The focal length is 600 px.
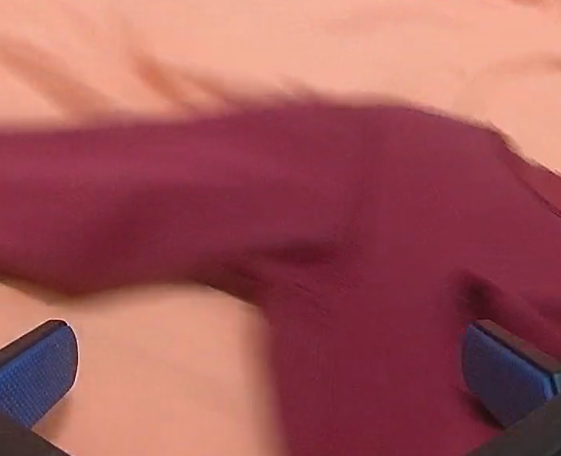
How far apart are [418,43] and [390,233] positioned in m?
0.280

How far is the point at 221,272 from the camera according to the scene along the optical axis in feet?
0.878

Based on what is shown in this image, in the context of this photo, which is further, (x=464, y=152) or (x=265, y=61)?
(x=265, y=61)

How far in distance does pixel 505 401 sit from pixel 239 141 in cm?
23.9

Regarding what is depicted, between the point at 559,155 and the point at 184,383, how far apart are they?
361mm

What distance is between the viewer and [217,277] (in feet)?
0.878

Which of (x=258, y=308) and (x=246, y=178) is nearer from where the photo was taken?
(x=258, y=308)

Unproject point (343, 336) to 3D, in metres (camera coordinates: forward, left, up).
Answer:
(0.249, -0.026, -0.046)

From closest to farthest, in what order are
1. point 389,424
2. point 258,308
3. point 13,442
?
1. point 13,442
2. point 389,424
3. point 258,308

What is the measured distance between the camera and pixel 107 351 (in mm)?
211

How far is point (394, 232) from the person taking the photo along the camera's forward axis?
12.31 inches

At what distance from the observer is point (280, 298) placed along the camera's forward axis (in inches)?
10.26

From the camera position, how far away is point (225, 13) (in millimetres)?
481

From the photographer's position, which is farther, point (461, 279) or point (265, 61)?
point (265, 61)

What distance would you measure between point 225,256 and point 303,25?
0.959 ft

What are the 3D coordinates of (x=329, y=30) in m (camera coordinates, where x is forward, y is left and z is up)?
(0.494, -0.043, 0.169)

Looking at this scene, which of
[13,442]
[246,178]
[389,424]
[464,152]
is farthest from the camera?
[464,152]

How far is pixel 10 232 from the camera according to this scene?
0.226 meters

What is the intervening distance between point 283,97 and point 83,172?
0.472ft

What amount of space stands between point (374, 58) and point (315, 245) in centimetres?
24.1

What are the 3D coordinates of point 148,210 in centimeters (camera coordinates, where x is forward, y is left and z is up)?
(26.5, 5.9, 0.8)

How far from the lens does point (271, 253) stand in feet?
0.915

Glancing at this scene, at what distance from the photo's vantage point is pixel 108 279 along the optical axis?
0.240m
